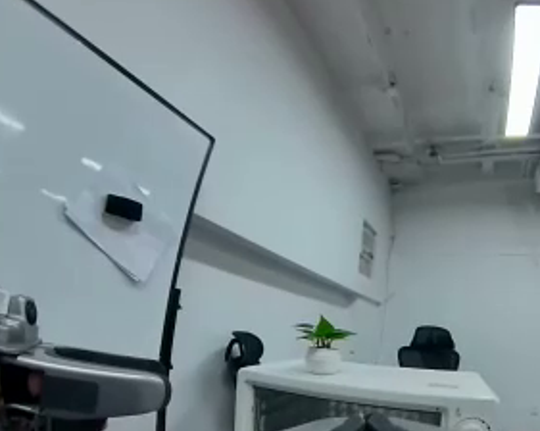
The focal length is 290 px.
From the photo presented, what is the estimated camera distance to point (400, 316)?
114.29 inches

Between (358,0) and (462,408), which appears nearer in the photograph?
(462,408)

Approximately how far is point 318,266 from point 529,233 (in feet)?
8.097

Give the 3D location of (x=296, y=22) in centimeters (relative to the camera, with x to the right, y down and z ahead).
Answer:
(10.8, -133.8, 192.5)

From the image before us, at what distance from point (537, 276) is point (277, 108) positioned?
2956 millimetres

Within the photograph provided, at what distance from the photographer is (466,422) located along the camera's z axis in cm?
24.9

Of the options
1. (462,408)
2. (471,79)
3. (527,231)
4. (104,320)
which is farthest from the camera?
(527,231)

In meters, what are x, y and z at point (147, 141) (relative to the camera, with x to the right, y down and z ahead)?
(-0.384, -0.231, 0.942)

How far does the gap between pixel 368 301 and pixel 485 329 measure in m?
1.330

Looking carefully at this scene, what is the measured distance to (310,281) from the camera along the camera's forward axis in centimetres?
214.9

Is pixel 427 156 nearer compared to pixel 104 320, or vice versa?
pixel 104 320

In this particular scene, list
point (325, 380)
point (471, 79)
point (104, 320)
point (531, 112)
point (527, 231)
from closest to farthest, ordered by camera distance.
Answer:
point (325, 380), point (104, 320), point (531, 112), point (471, 79), point (527, 231)

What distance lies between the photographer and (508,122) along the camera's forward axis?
1749 millimetres

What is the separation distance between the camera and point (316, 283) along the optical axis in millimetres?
2211

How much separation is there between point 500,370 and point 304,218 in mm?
2532

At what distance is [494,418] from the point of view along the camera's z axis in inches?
9.09

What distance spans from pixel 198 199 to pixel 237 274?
523 millimetres

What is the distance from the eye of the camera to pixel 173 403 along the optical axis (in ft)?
3.864

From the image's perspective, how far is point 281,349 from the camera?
5.922 ft

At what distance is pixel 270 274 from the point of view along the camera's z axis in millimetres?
1823

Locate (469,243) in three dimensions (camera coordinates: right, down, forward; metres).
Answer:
(2.199, 0.250, 2.714)

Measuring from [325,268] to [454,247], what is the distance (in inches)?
71.94

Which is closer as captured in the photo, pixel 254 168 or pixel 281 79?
pixel 254 168
